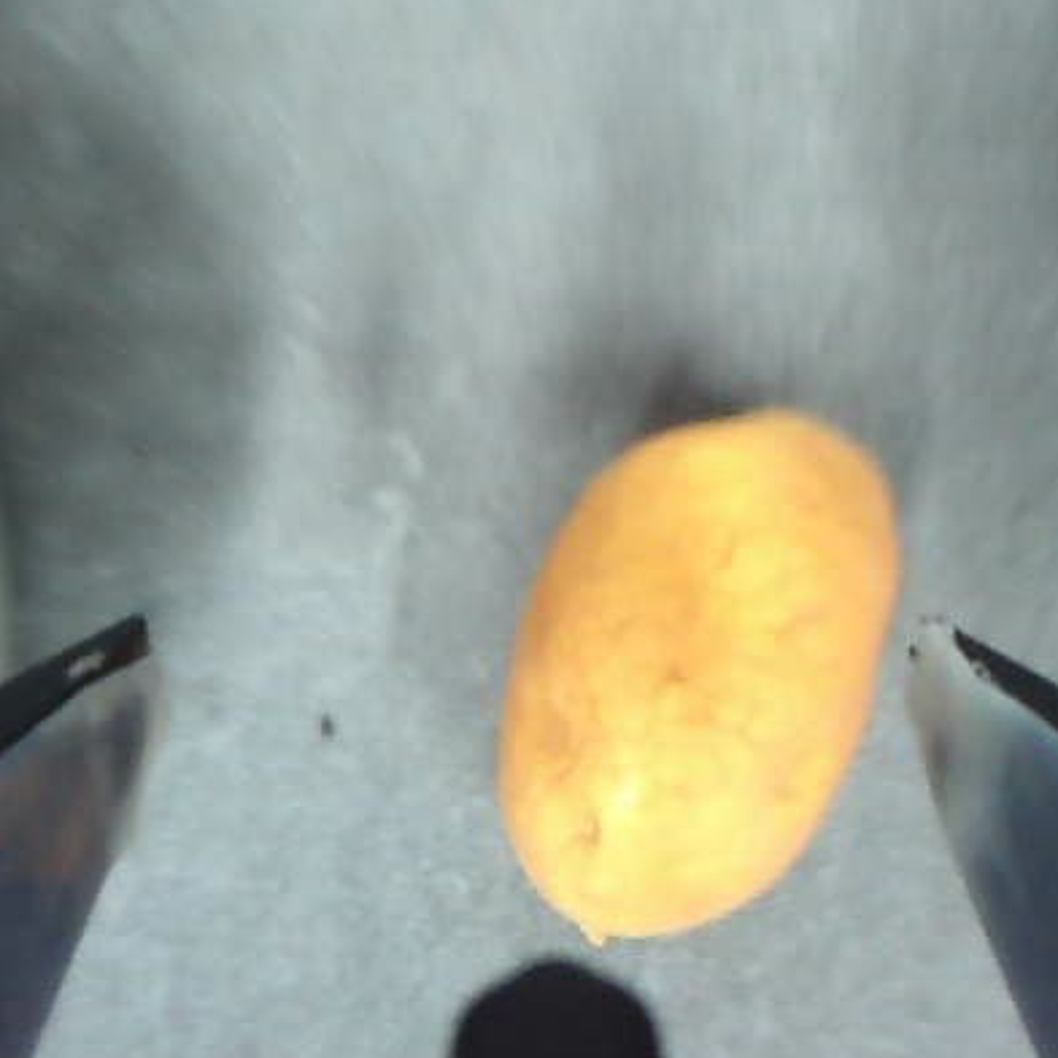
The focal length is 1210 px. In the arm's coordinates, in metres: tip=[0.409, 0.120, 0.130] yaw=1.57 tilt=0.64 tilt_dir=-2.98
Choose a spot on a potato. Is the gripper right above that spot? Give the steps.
Potato: at (703, 665)
Spot straight below the gripper: (576, 675)
Offset right in the picture ≈ 0.019 m
Offset up in the picture ≈ 0.002 m
Picture right, in the arm's axes = (cos(yaw), sin(yaw)) = (cos(1.57), sin(1.57)) = (0.001, 1.000)
Picture up, in the arm's axes = (-sin(yaw), cos(yaw)) = (-1.000, 0.001)
Move = offset right × picture right + offset up × picture up = 0.019 × (0.001, 1.000) + 0.002 × (-1.000, 0.001) = (-0.002, 0.019) m
Target = tip + move = (0.409, 0.120) + (-0.002, 0.019) = (0.407, 0.139) m
Distance to move = √((-0.002)² + 0.019²) = 0.019 m
Lined up (within 0.02 m)? 0.019 < 0.02, so yes
